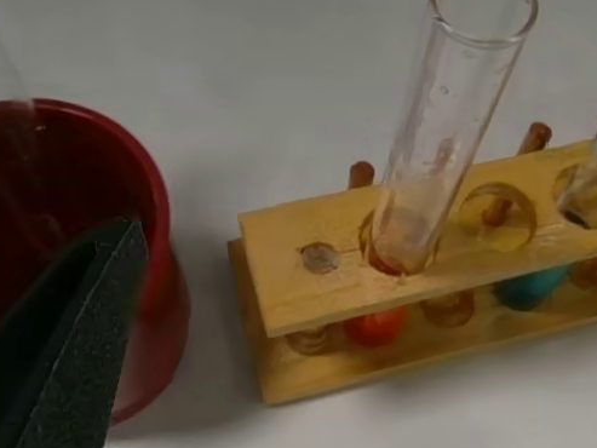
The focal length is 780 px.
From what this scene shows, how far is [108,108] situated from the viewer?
34.0 centimetres

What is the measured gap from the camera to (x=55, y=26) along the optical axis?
36.0cm

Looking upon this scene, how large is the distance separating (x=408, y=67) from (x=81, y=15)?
0.15 m

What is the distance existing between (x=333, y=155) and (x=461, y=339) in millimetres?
98

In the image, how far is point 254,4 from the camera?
0.37 m

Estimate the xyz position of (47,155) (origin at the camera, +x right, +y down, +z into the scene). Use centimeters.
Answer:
(-7.3, -2.0, 24.1)

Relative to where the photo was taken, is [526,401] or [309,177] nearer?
[526,401]

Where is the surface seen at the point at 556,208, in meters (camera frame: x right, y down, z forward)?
(0.075, -0.004, 0.219)

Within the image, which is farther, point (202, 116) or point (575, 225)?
point (202, 116)

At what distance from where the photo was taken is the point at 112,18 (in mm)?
363

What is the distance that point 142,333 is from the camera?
0.751 feet

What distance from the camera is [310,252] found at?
21.3cm

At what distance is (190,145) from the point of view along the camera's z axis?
332mm

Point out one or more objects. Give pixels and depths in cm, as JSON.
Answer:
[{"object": "dark red cup", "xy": [4, 247], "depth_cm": 25.2}]

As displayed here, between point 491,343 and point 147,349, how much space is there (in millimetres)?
123

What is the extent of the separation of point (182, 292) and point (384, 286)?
87 millimetres

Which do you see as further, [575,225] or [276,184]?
[276,184]

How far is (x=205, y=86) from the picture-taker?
1.137ft
